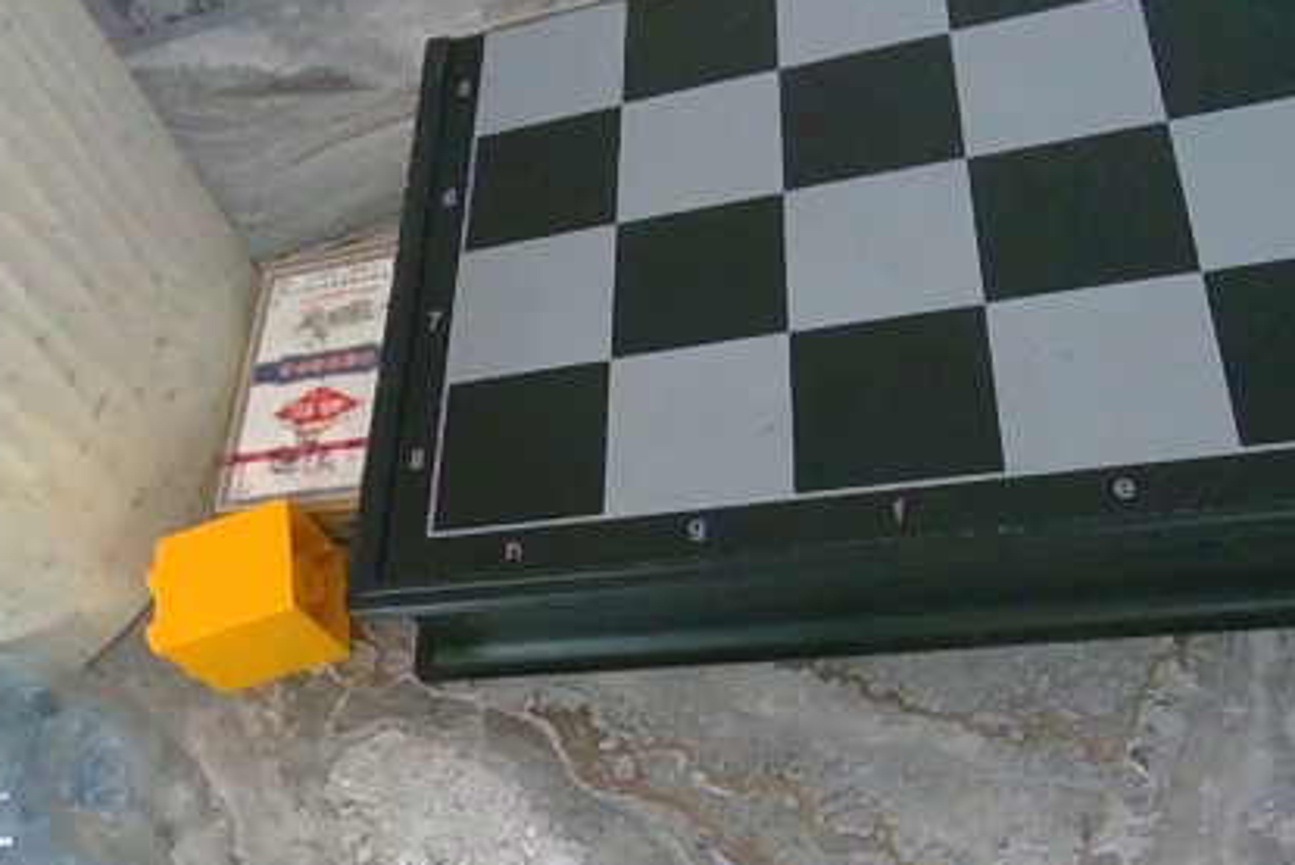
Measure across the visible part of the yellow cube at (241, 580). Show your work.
Real size: about 4.3 cm
Edge pixels: (224, 516), (268, 679)
Apparent size = sqrt((268 - 224)^2 + (679 - 516)^2) = 169 px
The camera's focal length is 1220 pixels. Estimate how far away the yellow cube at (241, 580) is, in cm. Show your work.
Depth = focal length * real size / apparent size = 1220 * 4.3 / 169 = 31.0 cm
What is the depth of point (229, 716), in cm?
31.7
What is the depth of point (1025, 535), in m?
0.222
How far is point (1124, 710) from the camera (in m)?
0.242
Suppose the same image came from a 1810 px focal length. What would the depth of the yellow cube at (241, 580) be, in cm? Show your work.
Depth = focal length * real size / apparent size = 1810 * 4.3 / 169 = 46.1 cm
